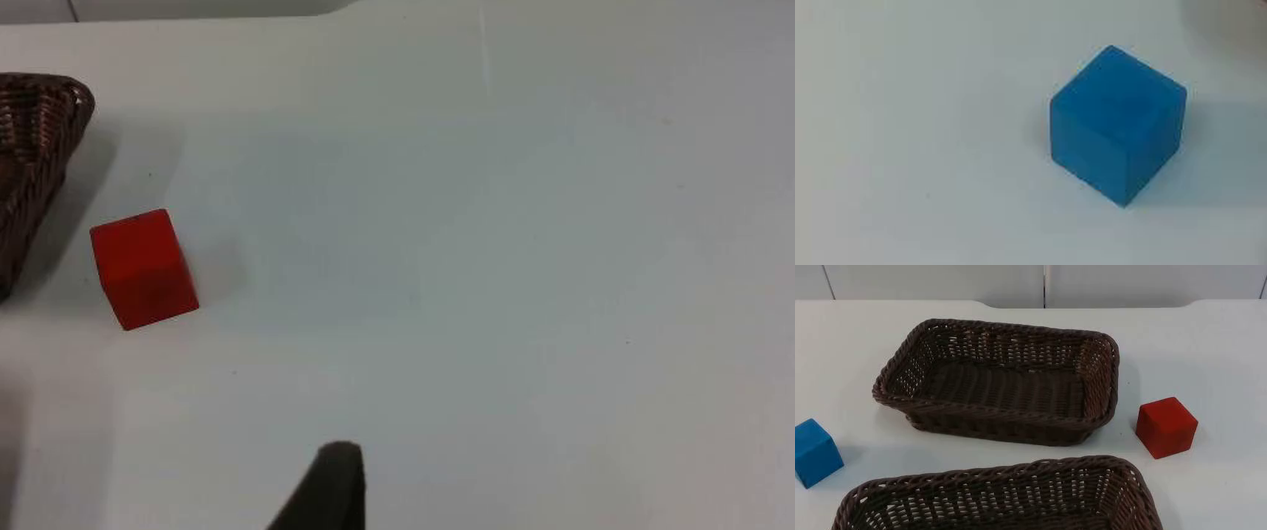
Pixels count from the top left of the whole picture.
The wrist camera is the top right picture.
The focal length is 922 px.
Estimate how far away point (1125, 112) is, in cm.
44.2
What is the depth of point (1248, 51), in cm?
53.1
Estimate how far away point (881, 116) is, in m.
0.504
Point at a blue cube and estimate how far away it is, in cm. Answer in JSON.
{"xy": [1116, 125], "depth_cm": 43.8}
